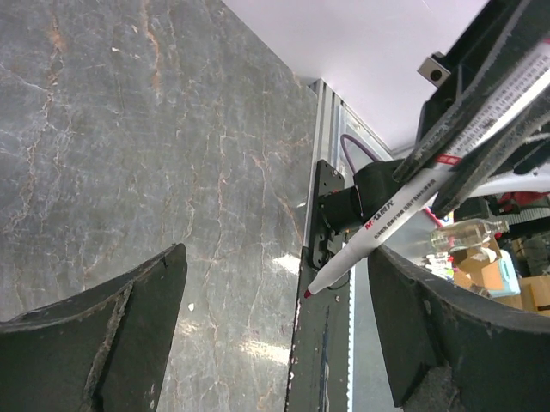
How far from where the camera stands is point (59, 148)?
0.29m

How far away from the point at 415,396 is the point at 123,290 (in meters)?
0.09

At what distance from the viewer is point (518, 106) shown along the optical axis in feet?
0.36

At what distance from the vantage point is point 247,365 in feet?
1.20

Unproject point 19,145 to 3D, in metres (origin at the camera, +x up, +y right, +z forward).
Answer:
(0.050, -0.213, 0.272)

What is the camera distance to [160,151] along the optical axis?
1.204 ft

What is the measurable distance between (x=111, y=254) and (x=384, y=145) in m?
0.71

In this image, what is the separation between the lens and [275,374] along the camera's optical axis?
0.39 m

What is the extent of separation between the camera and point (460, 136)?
0.12 metres

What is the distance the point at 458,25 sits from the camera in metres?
0.57

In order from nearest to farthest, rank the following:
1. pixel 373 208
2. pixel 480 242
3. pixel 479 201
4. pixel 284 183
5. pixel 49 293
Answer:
1. pixel 49 293
2. pixel 373 208
3. pixel 284 183
4. pixel 480 242
5. pixel 479 201

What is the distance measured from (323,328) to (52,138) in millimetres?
389

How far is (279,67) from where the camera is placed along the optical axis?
0.60 m

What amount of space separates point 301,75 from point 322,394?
1.878ft

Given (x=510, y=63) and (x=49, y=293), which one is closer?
(x=510, y=63)

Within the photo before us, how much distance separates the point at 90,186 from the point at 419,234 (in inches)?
29.03

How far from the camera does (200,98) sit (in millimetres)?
434

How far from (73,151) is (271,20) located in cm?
43.2

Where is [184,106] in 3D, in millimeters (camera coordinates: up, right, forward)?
(122, -117, 411)

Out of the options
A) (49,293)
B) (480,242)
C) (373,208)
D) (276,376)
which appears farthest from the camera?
(480,242)

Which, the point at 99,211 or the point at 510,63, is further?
the point at 99,211

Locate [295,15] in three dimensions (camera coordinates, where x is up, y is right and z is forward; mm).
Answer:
(332, 26, 579)

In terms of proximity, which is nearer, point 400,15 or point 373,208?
point 373,208
